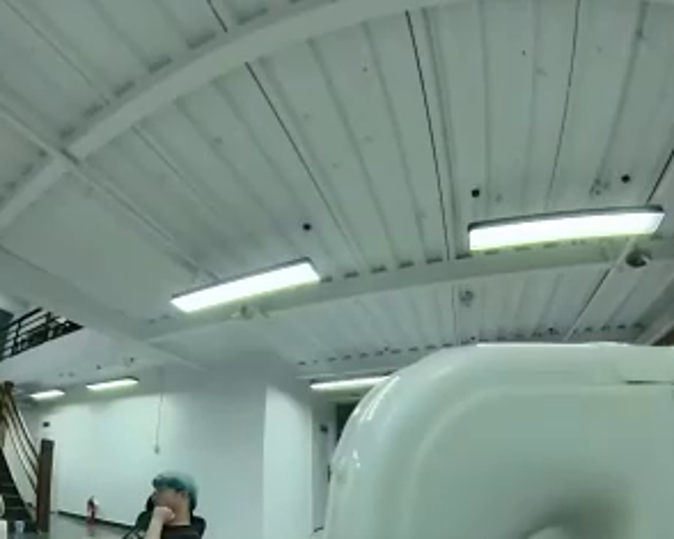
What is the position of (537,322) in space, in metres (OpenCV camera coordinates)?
(2.323, 0.503, 3.657)

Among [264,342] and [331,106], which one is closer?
[331,106]

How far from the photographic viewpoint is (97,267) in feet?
9.283

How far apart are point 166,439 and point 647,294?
20.338 feet

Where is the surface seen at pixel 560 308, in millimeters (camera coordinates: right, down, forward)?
(2404, 296, 3355)

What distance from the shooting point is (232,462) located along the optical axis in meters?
3.719

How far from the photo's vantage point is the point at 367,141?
1.949m

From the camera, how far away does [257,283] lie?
7.673 feet

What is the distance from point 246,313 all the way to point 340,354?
2.069 meters

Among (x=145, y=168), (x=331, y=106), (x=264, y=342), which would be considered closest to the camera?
(x=331, y=106)

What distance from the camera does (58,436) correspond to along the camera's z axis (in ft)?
15.926

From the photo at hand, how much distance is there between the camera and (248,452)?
3727 millimetres

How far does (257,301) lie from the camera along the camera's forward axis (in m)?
3.234

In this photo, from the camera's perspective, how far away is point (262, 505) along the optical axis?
10.875ft

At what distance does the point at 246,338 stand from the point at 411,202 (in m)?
2.750

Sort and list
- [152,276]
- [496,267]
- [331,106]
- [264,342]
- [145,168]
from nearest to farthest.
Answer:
[331,106]
[145,168]
[496,267]
[152,276]
[264,342]

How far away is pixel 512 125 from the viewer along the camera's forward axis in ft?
5.809

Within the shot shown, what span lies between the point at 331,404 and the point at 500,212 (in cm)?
387.8

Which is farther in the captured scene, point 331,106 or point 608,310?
point 608,310

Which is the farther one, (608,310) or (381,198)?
(608,310)

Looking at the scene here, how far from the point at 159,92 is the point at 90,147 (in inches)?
20.33

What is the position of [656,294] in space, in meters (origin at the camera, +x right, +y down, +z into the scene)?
(3.349, 0.013, 2.899)

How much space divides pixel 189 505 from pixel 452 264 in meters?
2.470
